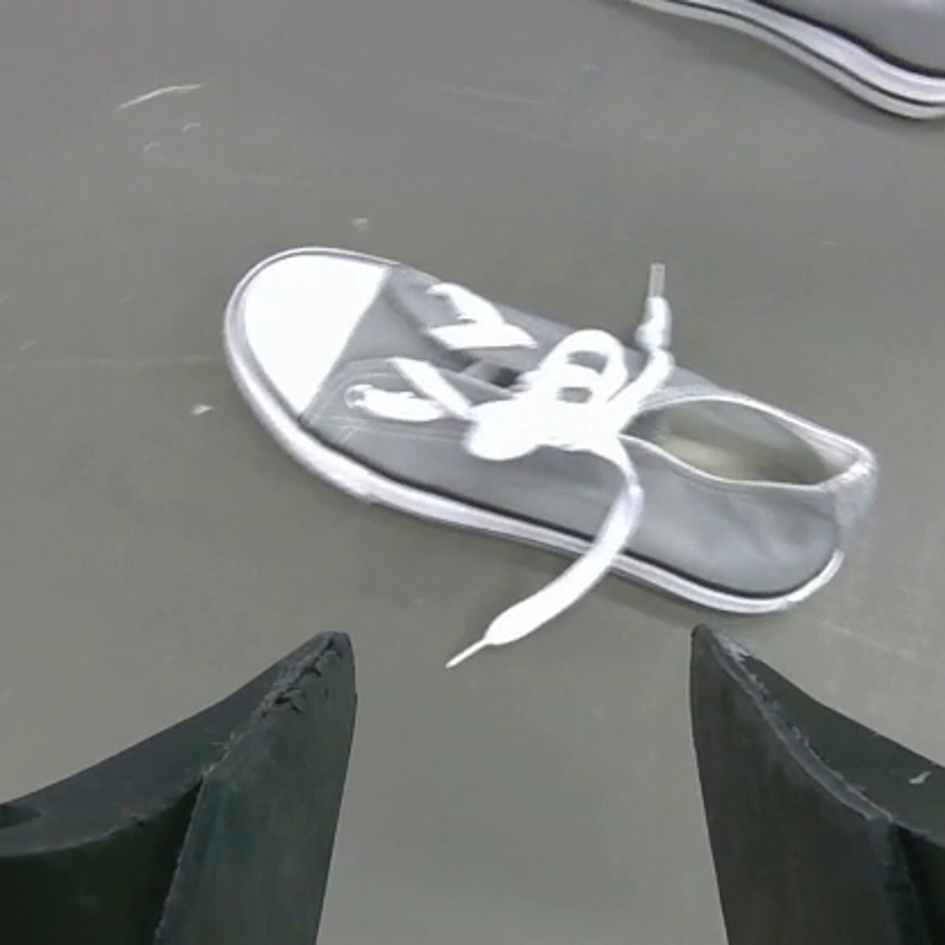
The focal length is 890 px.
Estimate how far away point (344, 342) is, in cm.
33.9
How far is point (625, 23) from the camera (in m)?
0.44
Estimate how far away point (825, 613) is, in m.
0.34
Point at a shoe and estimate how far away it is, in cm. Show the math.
Location: (447, 406)
Opposite edges: (286, 449), (872, 486)
Apparent size = √((872 − 286)² + (486 − 449)²) = 587 px
Real size ≈ 21.6 cm
Distance from the camera = focal length × real size ÷ apparent size = 890 × 21.6 ÷ 587 = 32.7 cm
